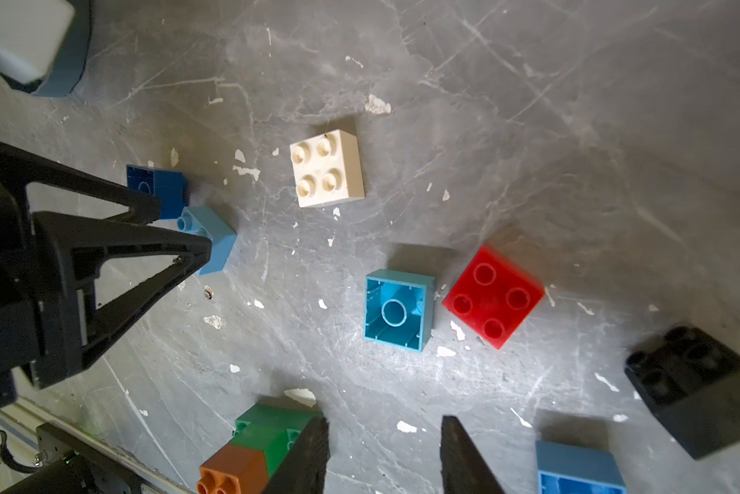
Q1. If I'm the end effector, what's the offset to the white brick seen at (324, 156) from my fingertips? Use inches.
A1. left by 1.1 inches, then up by 2.5 inches, then forward by 3.8 inches

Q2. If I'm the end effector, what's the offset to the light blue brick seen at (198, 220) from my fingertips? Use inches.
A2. left by 4.8 inches, then up by 0.8 inches, then forward by 5.1 inches

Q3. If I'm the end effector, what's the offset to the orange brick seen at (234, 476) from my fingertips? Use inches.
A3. left by 3.1 inches, then down by 3.3 inches, then forward by 1.4 inches

